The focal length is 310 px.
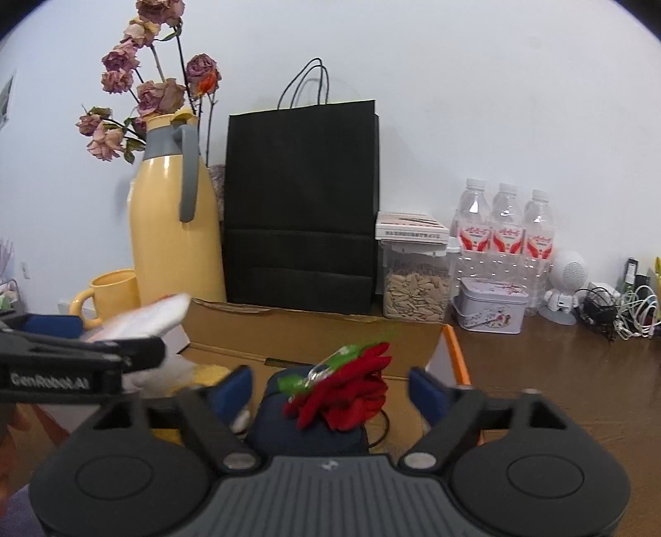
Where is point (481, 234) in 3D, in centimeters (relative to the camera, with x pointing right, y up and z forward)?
(24.4, 10.3, 45.3)

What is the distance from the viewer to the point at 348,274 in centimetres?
46.0

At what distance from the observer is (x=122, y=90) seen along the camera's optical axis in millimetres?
376

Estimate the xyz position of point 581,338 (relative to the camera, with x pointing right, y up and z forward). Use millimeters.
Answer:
(418, -68, 384)

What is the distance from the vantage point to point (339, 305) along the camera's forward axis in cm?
47.5

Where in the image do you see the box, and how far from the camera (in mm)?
(289, 331), 321 mm

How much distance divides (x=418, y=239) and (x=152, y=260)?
35.4 centimetres

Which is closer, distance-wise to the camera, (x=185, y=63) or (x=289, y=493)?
(x=289, y=493)

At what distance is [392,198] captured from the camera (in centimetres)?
51.8

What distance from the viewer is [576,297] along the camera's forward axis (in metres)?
0.447

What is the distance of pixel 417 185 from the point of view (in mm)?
500

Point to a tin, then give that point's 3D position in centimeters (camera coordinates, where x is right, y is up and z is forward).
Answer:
(492,306), at (23.3, -1.2, 40.4)

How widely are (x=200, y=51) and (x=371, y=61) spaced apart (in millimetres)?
386

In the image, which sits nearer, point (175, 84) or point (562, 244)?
point (175, 84)

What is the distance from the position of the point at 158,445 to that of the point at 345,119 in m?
0.440

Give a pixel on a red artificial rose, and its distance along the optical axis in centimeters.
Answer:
(343, 397), 13.8 centimeters

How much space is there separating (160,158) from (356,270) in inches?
12.85

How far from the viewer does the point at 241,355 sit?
0.346 m

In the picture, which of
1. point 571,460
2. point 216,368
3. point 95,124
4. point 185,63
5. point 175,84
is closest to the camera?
point 571,460

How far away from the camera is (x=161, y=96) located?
0.336 meters
